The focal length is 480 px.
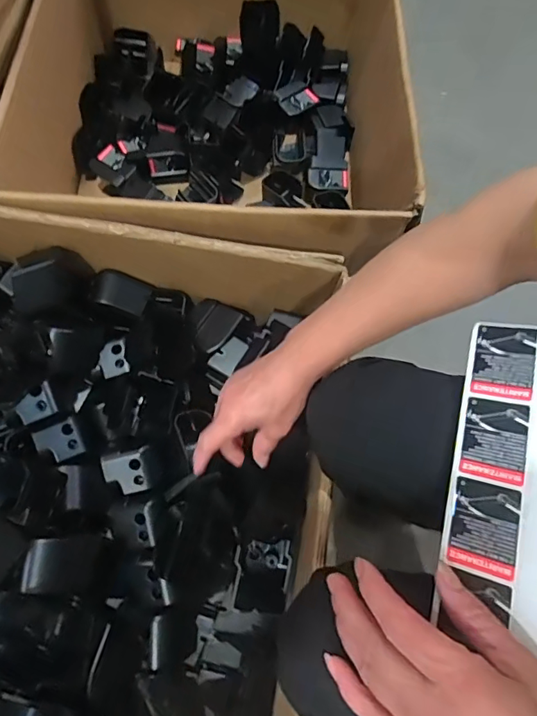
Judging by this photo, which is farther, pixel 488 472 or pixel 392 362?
pixel 392 362

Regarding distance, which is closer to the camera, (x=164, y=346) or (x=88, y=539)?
(x=88, y=539)

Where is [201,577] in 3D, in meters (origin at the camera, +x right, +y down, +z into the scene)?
(-0.078, 0.237, 0.551)

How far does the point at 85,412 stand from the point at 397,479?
41.4 centimetres

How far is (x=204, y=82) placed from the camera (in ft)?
2.88

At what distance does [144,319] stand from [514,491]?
0.46 metres

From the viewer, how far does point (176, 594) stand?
55.7 centimetres

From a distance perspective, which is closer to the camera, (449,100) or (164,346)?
(164,346)

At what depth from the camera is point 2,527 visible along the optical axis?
476 mm

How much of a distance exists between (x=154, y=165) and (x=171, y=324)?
0.37 m

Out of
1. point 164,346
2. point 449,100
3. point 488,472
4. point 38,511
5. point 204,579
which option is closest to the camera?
point 488,472

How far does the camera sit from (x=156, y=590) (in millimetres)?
555

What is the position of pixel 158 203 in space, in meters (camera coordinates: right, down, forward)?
(-0.131, -0.181, 0.533)

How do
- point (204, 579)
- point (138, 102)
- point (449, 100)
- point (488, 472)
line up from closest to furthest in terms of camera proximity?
point (488, 472), point (204, 579), point (138, 102), point (449, 100)

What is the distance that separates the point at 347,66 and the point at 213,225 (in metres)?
0.61

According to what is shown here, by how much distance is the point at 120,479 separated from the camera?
1.921 feet

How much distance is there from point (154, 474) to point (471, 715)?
0.42 meters

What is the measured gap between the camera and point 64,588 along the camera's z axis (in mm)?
498

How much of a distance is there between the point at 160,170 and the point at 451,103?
66.3 cm

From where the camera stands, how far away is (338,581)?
0.31 meters

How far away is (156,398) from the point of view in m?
0.63

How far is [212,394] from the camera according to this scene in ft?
2.22

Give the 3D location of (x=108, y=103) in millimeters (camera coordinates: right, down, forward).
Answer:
(-315, -498, 860)
